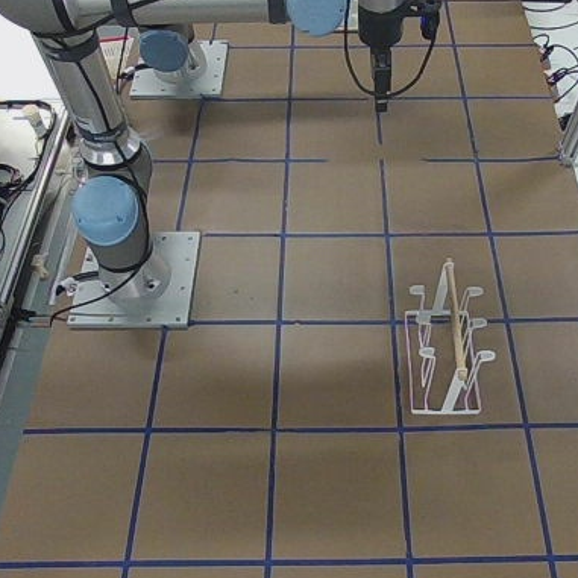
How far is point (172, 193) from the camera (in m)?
1.366
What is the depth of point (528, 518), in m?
0.978
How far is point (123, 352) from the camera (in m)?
1.150
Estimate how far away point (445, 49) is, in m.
1.656
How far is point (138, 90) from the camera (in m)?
1.554
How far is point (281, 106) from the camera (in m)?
1.528
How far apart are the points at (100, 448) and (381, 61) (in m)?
0.847
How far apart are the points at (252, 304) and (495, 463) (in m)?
0.591
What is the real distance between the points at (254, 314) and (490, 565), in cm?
66.4
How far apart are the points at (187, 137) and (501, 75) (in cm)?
90.0
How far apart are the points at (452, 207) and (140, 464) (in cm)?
90.5
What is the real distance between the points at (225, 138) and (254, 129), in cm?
8.4
